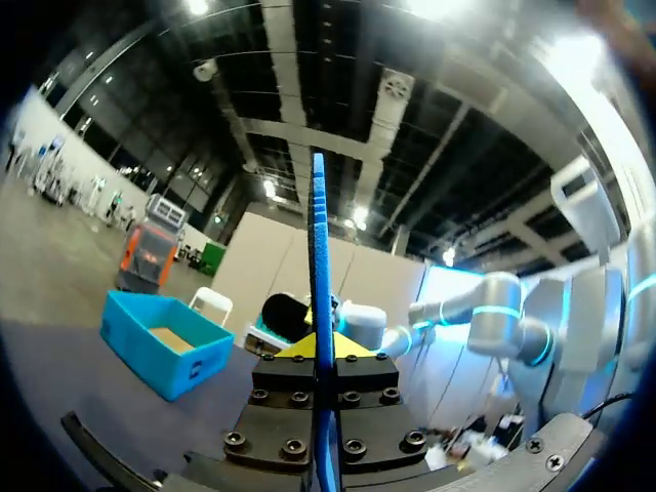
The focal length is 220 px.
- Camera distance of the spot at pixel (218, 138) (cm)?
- The depth is 757.9 cm.
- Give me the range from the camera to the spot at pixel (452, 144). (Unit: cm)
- Looks like 479.9 cm.
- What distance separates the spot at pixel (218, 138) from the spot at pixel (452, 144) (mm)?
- The distance is about 8806 mm.
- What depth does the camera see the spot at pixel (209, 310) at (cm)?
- It's 242.0 cm away.
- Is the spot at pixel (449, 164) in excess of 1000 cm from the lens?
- nope
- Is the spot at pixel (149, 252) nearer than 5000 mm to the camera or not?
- yep
